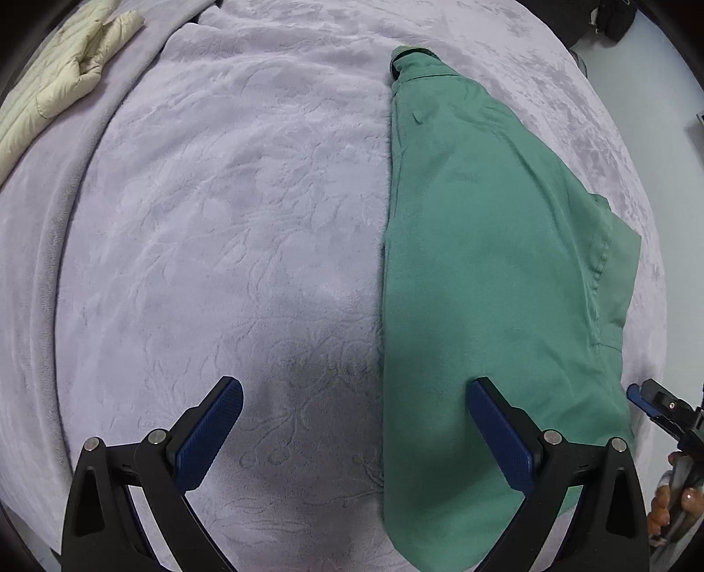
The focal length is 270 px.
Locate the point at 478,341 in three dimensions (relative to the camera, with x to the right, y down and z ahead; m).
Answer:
(0.061, 0.020, 0.119)

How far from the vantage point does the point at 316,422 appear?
0.15 meters

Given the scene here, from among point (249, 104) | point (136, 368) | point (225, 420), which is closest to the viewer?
point (225, 420)

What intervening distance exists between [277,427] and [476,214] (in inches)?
6.43

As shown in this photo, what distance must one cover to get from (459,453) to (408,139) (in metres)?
0.17

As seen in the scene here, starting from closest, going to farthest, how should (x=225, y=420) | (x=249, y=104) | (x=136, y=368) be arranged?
(x=225, y=420), (x=136, y=368), (x=249, y=104)

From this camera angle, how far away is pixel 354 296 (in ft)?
0.54

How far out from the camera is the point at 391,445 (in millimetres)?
125

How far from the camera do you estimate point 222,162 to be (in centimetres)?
16.1

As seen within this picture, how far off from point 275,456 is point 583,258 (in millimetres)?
257

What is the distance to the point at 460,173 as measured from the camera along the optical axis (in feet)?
0.41

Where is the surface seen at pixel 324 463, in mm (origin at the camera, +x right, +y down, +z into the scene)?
(-17, 102, 146)

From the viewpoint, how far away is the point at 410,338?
12.8 centimetres

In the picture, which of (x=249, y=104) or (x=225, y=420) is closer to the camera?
(x=225, y=420)

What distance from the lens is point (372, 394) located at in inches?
6.22

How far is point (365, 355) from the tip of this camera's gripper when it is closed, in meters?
0.03

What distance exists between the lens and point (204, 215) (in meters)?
0.16

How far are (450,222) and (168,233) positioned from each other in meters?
0.18

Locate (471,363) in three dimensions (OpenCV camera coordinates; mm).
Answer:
(57, 31, 117)

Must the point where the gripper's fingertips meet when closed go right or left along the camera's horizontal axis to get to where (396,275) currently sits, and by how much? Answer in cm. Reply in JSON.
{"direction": "right", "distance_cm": 2.3}

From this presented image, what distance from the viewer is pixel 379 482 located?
14.9cm

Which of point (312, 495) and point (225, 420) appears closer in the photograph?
point (225, 420)

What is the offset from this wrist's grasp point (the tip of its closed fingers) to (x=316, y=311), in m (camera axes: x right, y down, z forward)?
(-0.021, -0.027, 0.029)

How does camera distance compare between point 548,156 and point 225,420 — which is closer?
point 225,420

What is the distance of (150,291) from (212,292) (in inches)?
2.00

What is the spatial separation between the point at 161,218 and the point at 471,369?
0.22 m

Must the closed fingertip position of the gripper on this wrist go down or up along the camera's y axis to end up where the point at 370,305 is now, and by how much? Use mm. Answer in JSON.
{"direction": "up", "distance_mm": 31}
